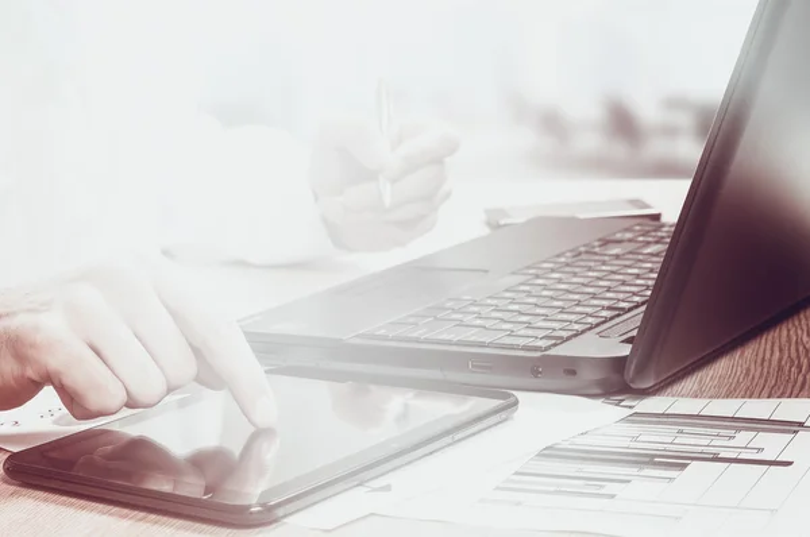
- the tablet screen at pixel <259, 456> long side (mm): 248
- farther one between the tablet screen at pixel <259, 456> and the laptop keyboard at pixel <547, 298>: laptop keyboard
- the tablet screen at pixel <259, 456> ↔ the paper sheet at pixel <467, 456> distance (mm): 110
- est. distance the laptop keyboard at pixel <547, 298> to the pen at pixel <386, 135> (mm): 577
